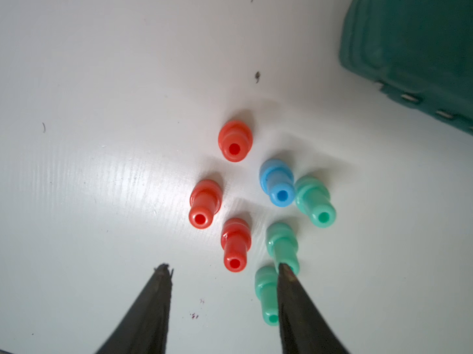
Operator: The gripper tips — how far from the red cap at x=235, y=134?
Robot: approx. 8 centimeters
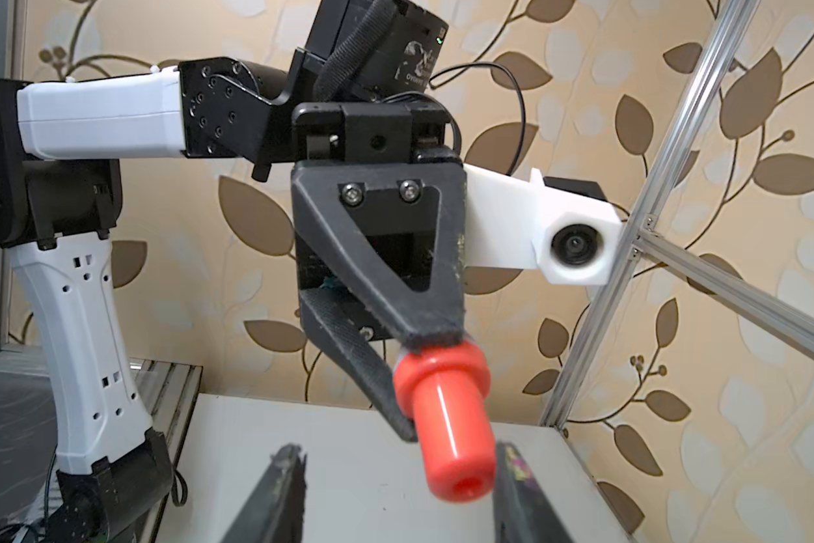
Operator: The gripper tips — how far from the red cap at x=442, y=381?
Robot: approx. 2 centimeters
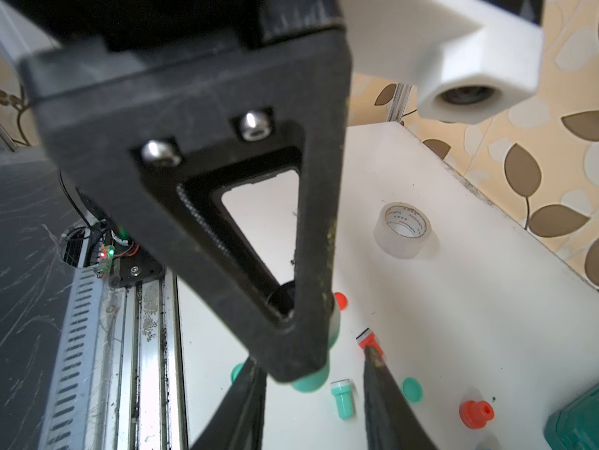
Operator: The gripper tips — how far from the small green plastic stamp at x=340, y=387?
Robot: approx. 26 centimeters
